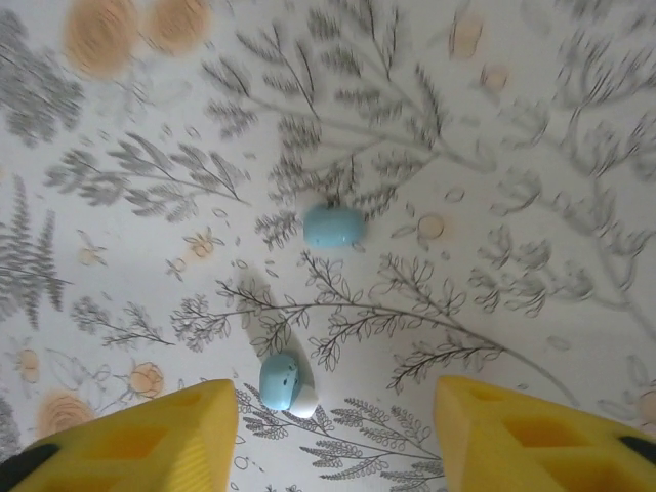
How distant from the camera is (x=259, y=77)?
162mm

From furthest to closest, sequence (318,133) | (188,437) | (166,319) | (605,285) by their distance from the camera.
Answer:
1. (166,319)
2. (318,133)
3. (605,285)
4. (188,437)

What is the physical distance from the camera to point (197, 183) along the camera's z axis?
0.564 feet

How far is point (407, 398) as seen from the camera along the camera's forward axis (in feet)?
0.50

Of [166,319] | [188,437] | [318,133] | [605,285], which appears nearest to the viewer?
[188,437]

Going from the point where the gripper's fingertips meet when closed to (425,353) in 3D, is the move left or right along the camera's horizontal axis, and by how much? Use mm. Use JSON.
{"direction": "right", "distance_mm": 34}

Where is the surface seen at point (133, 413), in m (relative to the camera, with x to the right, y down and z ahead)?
(-0.037, 0.031, 0.074)

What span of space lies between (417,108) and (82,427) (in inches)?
5.30

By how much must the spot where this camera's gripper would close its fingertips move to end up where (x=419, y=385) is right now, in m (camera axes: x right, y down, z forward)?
(0.032, 0.017, 0.057)

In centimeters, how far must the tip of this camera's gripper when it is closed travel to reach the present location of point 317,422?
7.8

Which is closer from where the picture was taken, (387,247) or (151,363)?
(387,247)

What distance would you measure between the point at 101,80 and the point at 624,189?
0.22 metres

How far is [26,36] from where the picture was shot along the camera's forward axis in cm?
19.4

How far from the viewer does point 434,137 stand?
0.473 feet

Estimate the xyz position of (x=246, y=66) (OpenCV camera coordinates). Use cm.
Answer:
(-3.5, -7.4, 16.3)

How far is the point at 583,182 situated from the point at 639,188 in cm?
1.6

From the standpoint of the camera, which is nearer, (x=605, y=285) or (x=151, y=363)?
(x=605, y=285)

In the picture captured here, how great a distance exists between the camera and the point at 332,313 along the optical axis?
0.16 meters

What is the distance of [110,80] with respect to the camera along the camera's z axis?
0.597 ft

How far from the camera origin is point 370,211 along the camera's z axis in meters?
0.15

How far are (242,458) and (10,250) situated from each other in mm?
159

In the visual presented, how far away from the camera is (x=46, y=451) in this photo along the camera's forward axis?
62 mm

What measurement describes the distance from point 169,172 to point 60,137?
65mm

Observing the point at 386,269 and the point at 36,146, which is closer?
the point at 386,269

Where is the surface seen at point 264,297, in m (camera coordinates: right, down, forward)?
(-0.027, 0.022, 0.166)

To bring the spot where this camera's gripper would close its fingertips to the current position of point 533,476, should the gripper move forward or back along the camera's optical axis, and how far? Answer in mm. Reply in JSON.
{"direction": "back", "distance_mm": 39}

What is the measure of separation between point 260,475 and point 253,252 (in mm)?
96
